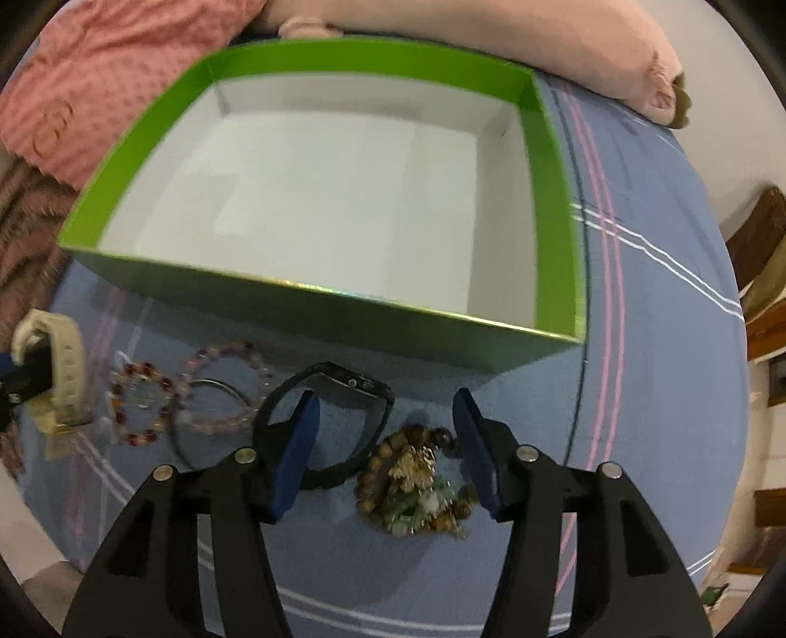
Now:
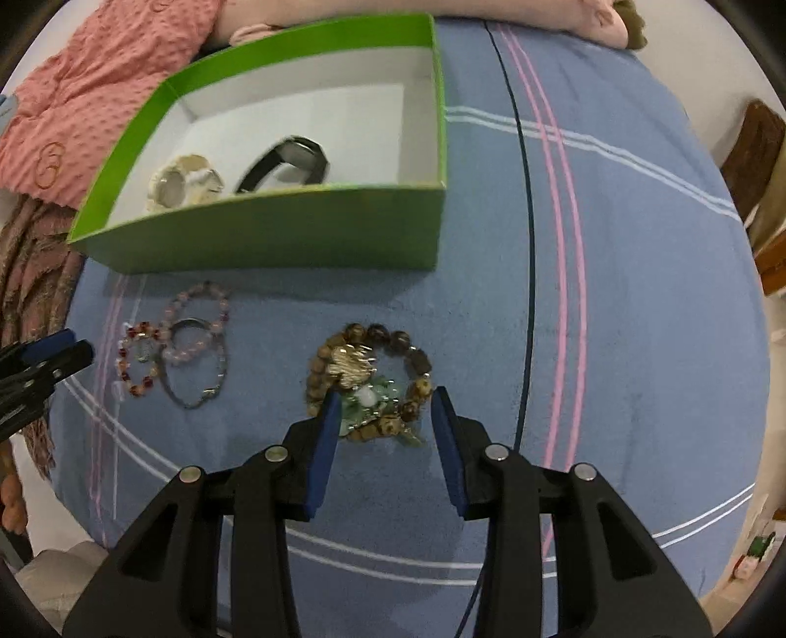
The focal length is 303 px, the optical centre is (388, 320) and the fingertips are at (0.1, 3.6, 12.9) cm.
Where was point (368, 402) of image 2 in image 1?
[429, 507]
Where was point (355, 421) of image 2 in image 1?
[414, 523]
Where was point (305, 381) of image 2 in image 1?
[357, 477]
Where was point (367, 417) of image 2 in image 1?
[424, 518]
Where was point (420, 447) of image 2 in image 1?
[465, 539]
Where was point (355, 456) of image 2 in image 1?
[403, 545]
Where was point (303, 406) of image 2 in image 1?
[351, 499]
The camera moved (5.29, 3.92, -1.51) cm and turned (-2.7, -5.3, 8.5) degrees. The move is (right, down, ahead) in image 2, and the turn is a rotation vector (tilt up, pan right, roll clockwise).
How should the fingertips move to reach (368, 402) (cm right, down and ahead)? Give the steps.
In image 1: (429, 507)
Lens distortion: too large to triangulate
Depth by eye ≈ 13.6 cm
Right of the camera = (x - centre x) × depth / focal length = (368 - 388) × 13.6 / 303 = -0.9 cm
Down from the camera = (y - centre y) × depth / focal length = (402 - 320) × 13.6 / 303 = 3.7 cm
From the fingertips = (right, down, depth) - fingertips = (-0.9, 3.7, 13.6) - (0.1, 3.6, 12.9) = (-1.0, 0.1, 0.7) cm
Is that point where the fingertips would close? maybe
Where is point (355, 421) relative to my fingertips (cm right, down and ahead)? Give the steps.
In image 1: (414, 523)
Lens distortion: too large to triangulate
Depth by eye ≈ 13.7 cm
Right of the camera ≈ -1.6 cm
Down from the camera ≈ 4.8 cm
From the fingertips = (right, down, depth) - fingertips = (-1.6, 4.8, 13.7) - (0.1, 3.6, 12.9) = (-1.7, 1.2, 0.8) cm
Is that point where the fingertips would close? maybe
